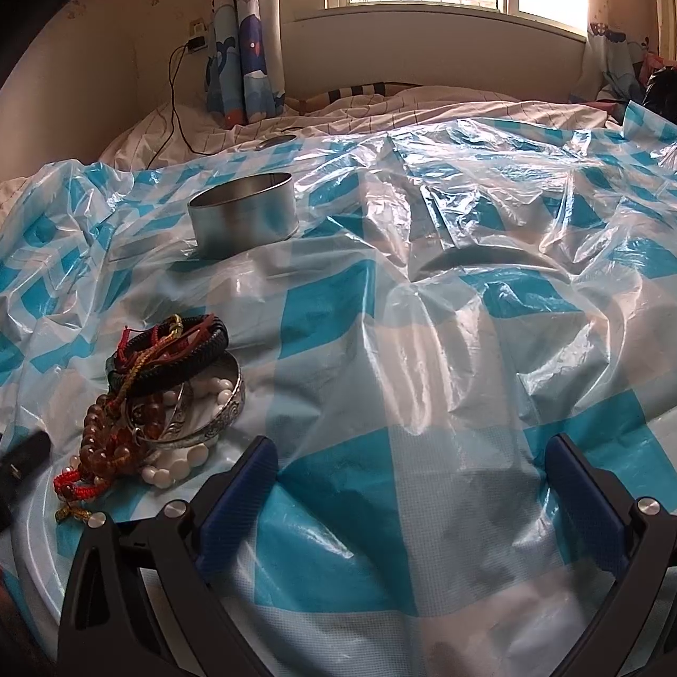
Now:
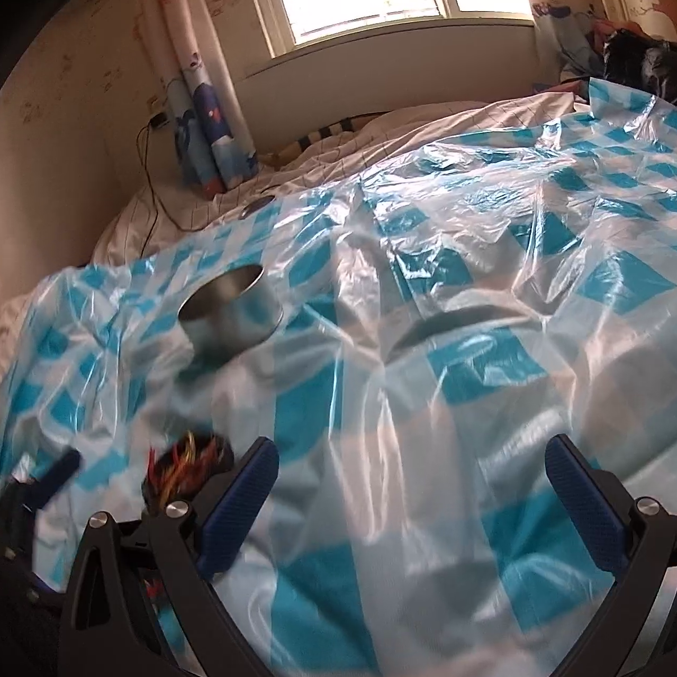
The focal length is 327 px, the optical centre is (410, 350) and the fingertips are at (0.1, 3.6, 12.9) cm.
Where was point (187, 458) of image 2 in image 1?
[172, 335]
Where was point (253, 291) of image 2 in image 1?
[276, 195]
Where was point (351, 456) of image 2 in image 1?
[386, 344]
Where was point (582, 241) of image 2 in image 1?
[607, 224]
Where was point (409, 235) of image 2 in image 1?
[444, 180]
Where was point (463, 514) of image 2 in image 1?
[508, 421]
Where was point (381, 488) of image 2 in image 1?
[421, 380]
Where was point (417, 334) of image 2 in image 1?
[448, 260]
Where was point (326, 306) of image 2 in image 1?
[353, 220]
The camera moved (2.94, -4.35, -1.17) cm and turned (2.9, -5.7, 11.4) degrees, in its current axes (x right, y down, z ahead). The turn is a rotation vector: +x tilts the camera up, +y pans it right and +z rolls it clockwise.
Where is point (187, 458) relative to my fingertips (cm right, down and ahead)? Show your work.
Match in image 1: (172, 335)
Lens distortion: too large to triangulate
Depth by eye ≈ 16.1 cm
Right of the camera ≈ -14.0 cm
Down from the camera ≈ 6.7 cm
Offset = (right, down, depth) − fingertips = (-14.0, 6.7, 16.1) − (0.1, 3.6, 12.9) = (-14.1, 3.1, 3.2) cm
Would the fingertips close on that exact spot? no
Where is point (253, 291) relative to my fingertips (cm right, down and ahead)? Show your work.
Match in image 1: (276, 195)
Lens distortion: too large to triangulate
Depth by eye ≈ 25.3 cm
Right of the camera ≈ -13.4 cm
Down from the camera ≈ -5.0 cm
Offset = (right, down, depth) − fingertips = (-13.4, -5.0, 25.3) − (0.1, 3.6, 12.9) = (-13.5, -8.6, 12.4) cm
Would the fingertips close on that exact spot? no
